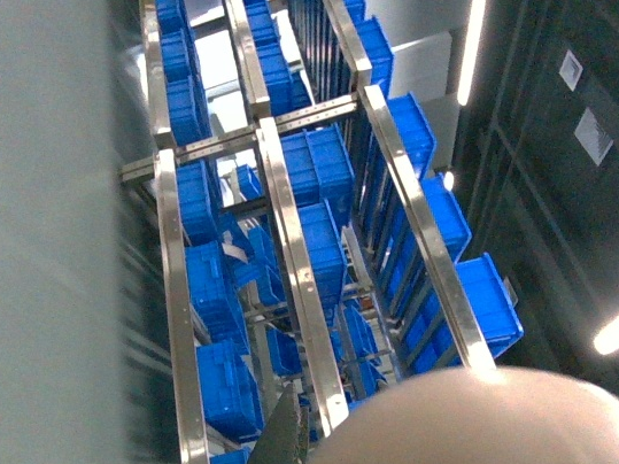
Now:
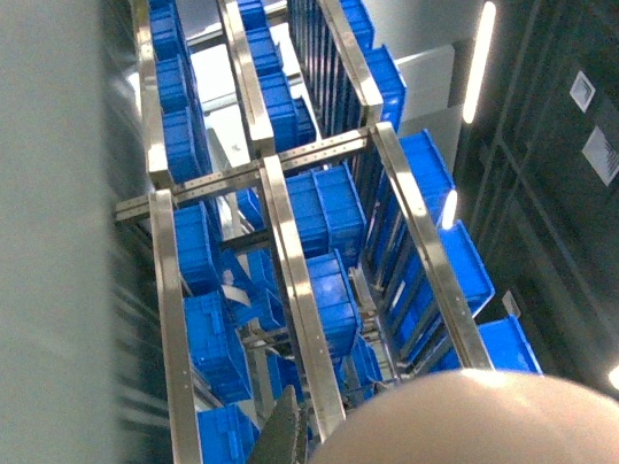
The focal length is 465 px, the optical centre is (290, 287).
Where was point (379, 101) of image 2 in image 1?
[368, 67]
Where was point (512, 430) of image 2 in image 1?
on the gripper
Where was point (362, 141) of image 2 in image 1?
[352, 105]
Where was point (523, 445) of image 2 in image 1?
on the gripper
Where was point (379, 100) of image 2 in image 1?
[368, 66]
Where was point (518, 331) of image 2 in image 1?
[491, 267]
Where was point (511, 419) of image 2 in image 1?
on the gripper
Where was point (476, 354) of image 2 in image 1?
[451, 288]
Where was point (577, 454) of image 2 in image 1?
on the gripper
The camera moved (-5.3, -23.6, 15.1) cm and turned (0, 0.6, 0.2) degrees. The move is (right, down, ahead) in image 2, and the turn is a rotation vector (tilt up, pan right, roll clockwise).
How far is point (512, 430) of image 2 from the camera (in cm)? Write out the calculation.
Same point in image 1: it moves with the camera, so can't triangulate
Depth ≈ 6.7 cm
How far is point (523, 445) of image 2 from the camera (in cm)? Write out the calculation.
Same point in image 1: it moves with the camera, so can't triangulate
Depth ≈ 6.5 cm
